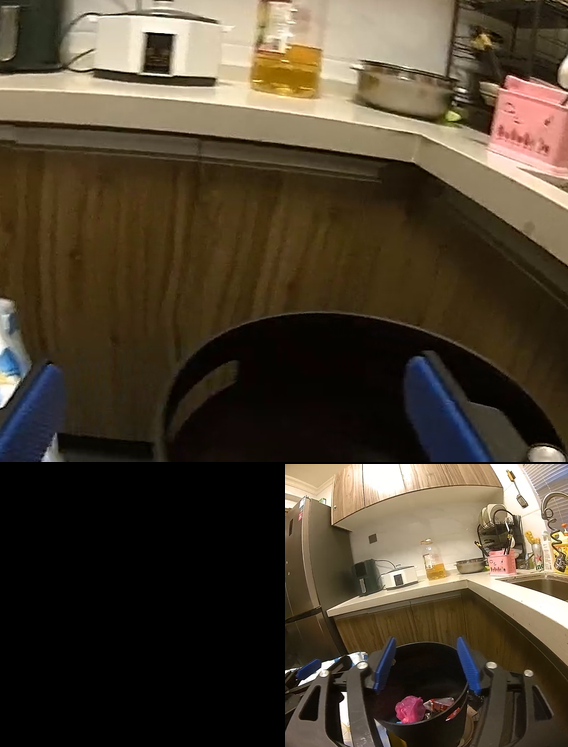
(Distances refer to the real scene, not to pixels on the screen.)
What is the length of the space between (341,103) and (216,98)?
36.6cm

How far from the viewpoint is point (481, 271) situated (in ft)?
1.884

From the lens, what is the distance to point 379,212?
2.586 feet

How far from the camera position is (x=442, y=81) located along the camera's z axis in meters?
1.035

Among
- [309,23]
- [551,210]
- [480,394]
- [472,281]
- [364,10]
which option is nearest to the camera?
[480,394]

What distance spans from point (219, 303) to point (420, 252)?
1.124 ft

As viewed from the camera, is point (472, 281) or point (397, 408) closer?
point (397, 408)

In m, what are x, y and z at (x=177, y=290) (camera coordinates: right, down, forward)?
(-0.175, 0.099, 0.778)

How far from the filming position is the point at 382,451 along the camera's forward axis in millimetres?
341

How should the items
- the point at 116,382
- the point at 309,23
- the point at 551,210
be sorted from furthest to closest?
1. the point at 309,23
2. the point at 116,382
3. the point at 551,210

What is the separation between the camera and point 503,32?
1.249m

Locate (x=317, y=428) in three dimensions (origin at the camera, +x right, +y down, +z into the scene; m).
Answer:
(0.027, 0.148, 0.339)

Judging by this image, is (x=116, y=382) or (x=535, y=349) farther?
(x=116, y=382)

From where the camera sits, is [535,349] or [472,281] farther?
[472,281]

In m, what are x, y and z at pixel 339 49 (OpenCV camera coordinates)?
(0.156, -0.487, 1.221)

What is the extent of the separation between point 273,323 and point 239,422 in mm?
76

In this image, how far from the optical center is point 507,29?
124.9 centimetres

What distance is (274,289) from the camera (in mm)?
809

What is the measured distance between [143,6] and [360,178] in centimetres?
75.5

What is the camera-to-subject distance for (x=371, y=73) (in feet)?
3.512

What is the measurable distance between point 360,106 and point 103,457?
961 millimetres

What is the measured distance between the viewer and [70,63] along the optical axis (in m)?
1.019

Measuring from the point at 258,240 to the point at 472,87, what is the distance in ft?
2.639
